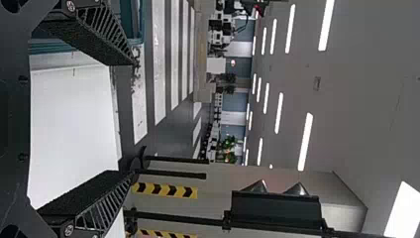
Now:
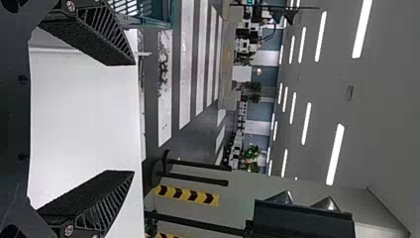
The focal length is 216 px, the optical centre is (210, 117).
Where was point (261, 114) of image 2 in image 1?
[236, 105]
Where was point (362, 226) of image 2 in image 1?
[327, 206]
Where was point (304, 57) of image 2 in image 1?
[275, 48]
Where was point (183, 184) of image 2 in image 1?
[161, 180]
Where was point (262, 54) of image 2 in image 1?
[235, 45]
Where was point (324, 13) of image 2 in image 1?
[293, 6]
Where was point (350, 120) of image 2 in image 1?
[317, 109]
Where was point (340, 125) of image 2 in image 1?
[309, 114]
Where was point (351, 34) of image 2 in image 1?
[317, 27]
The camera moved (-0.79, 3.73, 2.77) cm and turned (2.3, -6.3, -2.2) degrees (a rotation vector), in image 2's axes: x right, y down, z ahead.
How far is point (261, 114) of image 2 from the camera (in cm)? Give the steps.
Same point in image 1: (236, 105)
Lens distortion: small
Corrected for the turn = (236, 105) rotated by (-2.3, 6.3, 2.2) degrees = (261, 115)
Shift in y = 115 − 114 = 1 px, too small to triangulate
Estimated depth ≈ 1325.3 cm
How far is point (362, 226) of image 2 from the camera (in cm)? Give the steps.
Same point in image 1: (327, 206)
Lens distortion: small
Corrected for the turn = (327, 206) rotated by (-2.3, 6.3, 2.2) degrees = (358, 228)
Shift in x = 358 − 362 = -4 px, too small to triangulate
Estimated depth ≈ 215.5 cm
